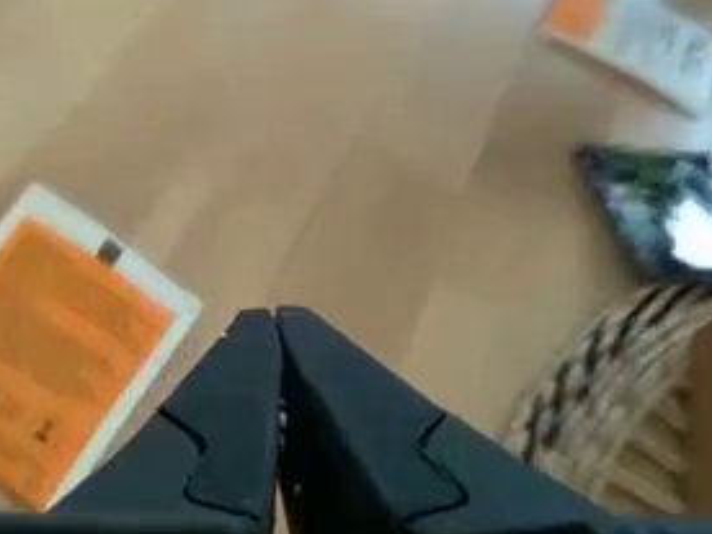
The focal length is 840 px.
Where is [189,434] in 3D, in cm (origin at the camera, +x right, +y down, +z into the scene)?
(-1.4, 1.4, 7.0)

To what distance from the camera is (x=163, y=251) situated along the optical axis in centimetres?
25.9

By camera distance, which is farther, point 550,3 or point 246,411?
point 550,3

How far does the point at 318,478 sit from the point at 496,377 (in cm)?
20.3

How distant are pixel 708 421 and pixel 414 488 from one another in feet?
0.80

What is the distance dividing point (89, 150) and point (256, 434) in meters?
0.22

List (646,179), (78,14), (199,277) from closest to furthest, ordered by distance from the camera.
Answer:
(199,277) → (78,14) → (646,179)

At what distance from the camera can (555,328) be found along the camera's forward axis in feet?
0.99

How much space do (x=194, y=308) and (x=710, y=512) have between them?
6.17 inches

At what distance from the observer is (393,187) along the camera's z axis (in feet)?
1.03

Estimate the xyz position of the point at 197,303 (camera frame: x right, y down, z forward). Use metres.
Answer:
(-0.049, 0.011, 0.252)

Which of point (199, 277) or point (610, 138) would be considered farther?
point (610, 138)

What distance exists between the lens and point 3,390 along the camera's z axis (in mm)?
211

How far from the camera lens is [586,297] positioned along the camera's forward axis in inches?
12.48

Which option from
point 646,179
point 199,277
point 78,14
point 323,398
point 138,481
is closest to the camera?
point 138,481

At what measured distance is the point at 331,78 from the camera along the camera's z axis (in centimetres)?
33.5

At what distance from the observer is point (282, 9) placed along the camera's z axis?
0.35m

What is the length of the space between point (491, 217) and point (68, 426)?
6.90 inches

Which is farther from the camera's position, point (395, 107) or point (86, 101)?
point (395, 107)

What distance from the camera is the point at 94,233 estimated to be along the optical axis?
0.812 feet

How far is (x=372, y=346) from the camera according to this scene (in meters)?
0.27

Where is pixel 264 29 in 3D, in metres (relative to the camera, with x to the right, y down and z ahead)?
(-0.038, -0.098, 0.338)

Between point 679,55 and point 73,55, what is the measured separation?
0.29m
